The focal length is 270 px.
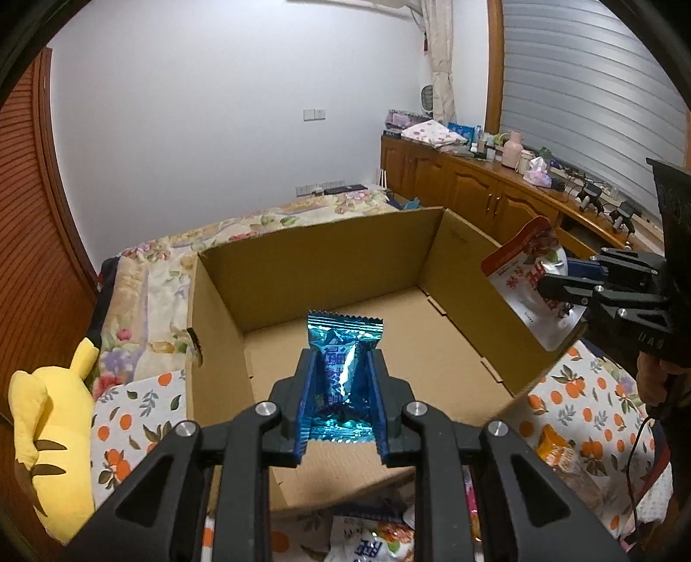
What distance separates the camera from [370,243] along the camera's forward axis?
0.314 m

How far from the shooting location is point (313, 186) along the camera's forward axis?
2.010 m

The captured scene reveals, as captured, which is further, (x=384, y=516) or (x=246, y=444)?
(x=384, y=516)

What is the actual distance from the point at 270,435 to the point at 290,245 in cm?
22.6

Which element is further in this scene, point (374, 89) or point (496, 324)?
point (374, 89)

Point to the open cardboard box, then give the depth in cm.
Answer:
[302, 265], 29.4 cm

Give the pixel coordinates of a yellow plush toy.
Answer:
[49, 439]

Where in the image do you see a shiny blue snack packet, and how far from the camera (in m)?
(344, 361), 0.116 m

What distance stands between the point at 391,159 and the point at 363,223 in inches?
77.10

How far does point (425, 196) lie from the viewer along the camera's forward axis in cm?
180.3

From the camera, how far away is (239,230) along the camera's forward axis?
3.601ft

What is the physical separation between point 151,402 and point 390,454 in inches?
11.69

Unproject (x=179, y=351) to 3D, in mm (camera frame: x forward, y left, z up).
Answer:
(579, 427, -180)

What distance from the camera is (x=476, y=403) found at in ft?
0.781

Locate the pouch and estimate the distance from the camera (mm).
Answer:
(527, 282), 156 mm

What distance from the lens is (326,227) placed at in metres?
0.281

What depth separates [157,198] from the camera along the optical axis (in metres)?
1.462

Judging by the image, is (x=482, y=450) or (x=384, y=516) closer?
(x=482, y=450)

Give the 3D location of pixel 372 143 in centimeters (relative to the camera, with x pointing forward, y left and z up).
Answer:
(200.5, -22.7, 113.3)

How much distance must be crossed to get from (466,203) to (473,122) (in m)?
0.726

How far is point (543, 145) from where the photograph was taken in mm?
1191
